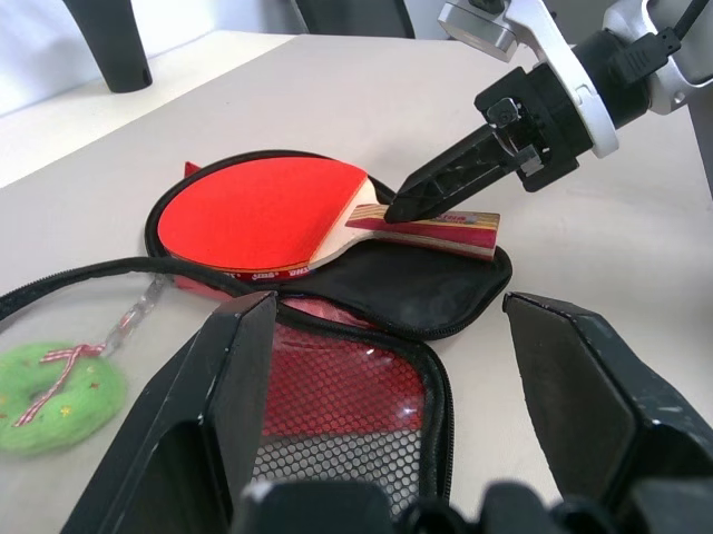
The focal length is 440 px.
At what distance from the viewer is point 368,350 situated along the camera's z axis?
0.227 metres

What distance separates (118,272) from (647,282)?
0.330 meters

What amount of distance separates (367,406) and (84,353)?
0.167 meters

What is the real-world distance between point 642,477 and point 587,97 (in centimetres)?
18.2

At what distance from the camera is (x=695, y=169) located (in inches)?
13.39

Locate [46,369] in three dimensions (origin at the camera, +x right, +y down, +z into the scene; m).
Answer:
(-0.170, 0.055, 0.241)

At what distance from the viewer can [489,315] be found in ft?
0.814

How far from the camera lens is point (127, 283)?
0.298 meters

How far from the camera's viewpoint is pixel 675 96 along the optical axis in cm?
20.3

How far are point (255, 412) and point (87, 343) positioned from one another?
22.7 centimetres

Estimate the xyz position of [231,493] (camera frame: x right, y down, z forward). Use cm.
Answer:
(-1.9, 3.4, 6.6)

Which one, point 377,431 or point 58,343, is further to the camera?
point 58,343

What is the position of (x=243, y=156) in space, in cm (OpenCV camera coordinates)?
(-10.3, -10.6, 41.0)

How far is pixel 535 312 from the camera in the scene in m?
0.091

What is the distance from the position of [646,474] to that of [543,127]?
18.5 centimetres

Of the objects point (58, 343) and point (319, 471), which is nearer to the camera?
point (319, 471)

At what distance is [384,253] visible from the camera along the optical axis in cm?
28.7

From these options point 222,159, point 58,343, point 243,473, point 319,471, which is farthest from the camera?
point 222,159

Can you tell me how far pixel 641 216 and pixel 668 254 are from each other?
42mm

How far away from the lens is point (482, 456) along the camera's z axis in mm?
187

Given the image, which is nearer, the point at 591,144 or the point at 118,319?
the point at 591,144

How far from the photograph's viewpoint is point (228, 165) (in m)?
0.401

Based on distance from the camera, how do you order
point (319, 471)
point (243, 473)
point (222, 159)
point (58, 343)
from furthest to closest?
point (222, 159), point (58, 343), point (319, 471), point (243, 473)
